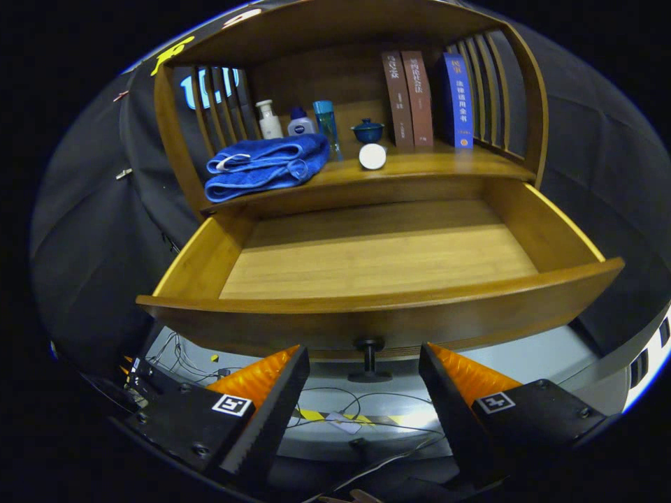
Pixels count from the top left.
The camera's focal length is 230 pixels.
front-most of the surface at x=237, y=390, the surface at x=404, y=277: The surface at x=237, y=390
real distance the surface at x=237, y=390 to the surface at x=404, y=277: 10.1 inches
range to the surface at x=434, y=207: 15.9 inches
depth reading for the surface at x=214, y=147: 13.8 inches
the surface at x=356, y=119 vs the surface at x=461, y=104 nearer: The surface at x=461, y=104
